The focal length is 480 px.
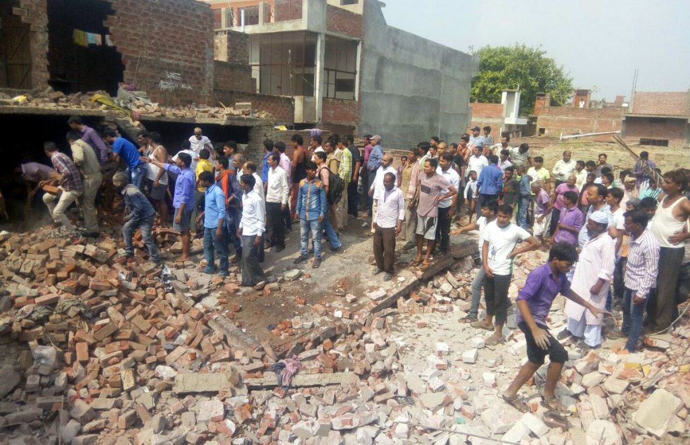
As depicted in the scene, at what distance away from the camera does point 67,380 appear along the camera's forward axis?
538cm

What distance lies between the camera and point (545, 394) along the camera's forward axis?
4.96 m

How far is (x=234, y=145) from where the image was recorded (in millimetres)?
8742

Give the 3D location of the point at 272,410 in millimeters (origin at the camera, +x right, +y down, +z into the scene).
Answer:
(-803, 2084, 5273)

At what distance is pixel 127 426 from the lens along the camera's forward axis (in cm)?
494

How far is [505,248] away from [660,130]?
2794 centimetres

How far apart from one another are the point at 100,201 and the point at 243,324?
4440 mm

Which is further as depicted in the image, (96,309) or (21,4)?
(21,4)

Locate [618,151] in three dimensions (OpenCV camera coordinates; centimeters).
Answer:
(1378, -357, 2398)

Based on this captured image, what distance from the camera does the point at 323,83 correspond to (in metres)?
16.1

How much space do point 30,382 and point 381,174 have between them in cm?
550

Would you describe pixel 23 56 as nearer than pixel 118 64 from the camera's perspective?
Yes

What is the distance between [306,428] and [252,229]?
10.4 ft

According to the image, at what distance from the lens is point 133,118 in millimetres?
9672

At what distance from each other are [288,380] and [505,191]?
19.1ft

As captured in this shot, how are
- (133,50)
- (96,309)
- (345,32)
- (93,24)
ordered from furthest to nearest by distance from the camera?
(345,32) → (93,24) → (133,50) → (96,309)

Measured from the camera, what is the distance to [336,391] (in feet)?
18.1

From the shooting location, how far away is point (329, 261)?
27.6 feet

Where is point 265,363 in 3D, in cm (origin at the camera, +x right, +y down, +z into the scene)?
(-100, 176, 593)

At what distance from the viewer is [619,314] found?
22.1 ft

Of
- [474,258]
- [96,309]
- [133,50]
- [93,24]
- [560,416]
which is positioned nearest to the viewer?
[560,416]

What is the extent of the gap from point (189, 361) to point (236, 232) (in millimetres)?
2558

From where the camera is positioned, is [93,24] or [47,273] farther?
[93,24]
